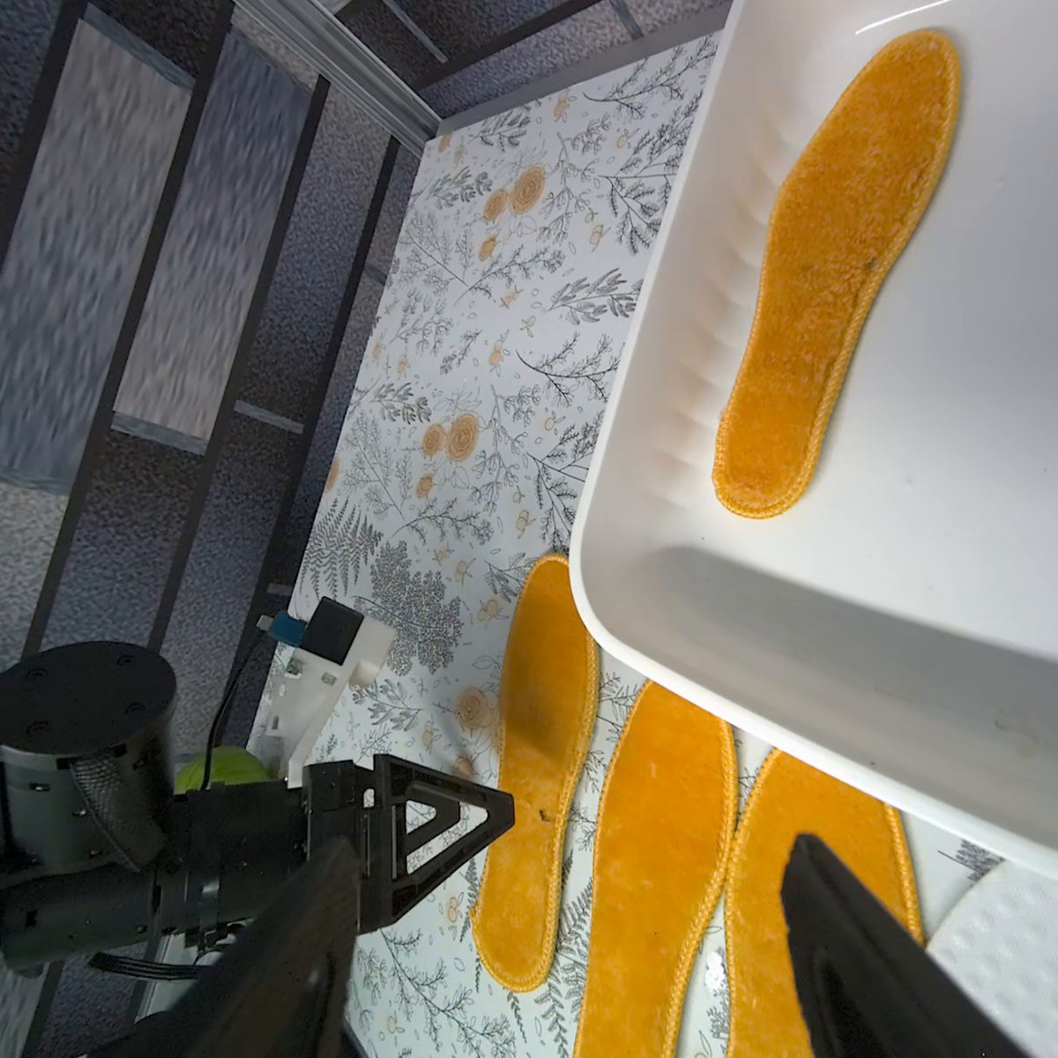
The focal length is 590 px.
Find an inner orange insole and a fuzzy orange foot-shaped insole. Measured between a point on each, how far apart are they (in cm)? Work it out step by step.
Inner orange insole: pixel (671, 787), depth: about 30.2 cm
Fuzzy orange foot-shaped insole: pixel (853, 200), depth: about 30.0 cm
Difference across the image: about 29.3 cm
Depth difference = 30.2 - 30.0 = 0.2 cm
Straight-line distance = sqrt(difference across the image^2 + depth difference^2) = sqrt(29.3^2 + 0.2^2) = 29.3 cm
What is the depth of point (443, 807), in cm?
29.6
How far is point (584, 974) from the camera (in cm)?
31.8
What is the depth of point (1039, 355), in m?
0.240
